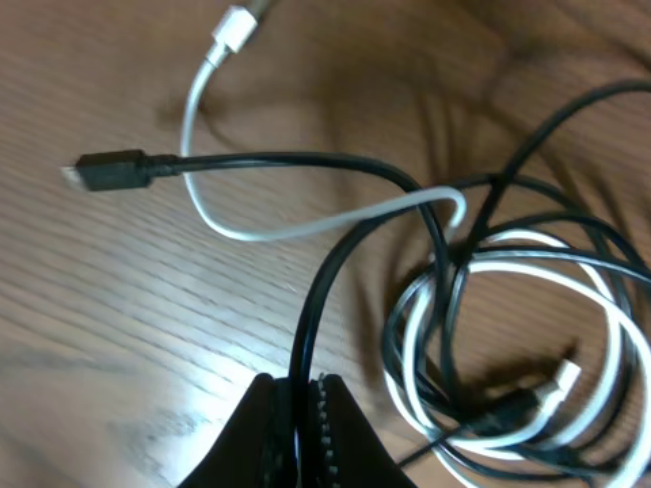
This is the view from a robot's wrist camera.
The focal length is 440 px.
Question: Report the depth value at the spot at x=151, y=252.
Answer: 18.2 cm.

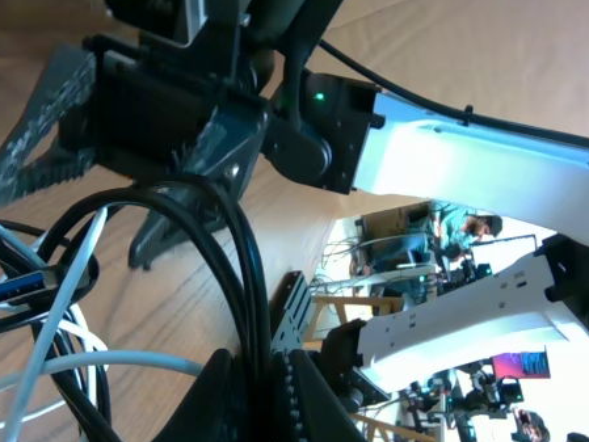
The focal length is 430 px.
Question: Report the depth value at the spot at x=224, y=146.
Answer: 18.7 cm.

